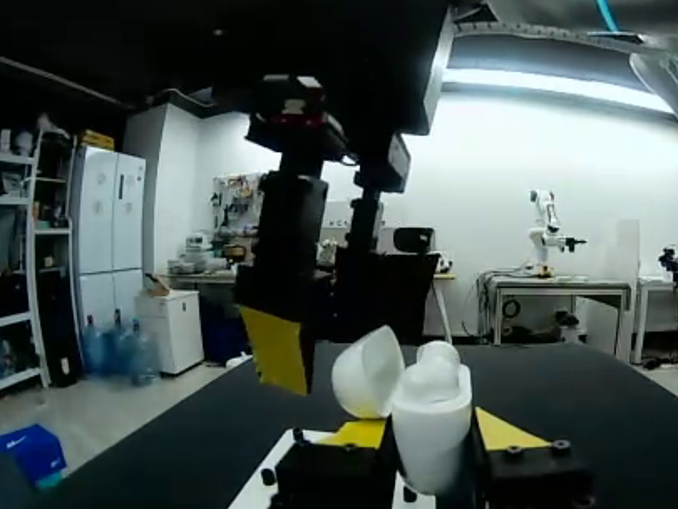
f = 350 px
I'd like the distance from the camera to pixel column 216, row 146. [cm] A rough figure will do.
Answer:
Looks like 375 centimetres.
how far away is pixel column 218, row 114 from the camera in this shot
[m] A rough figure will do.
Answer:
About 3.78 metres.
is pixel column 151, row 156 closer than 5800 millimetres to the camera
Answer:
Yes
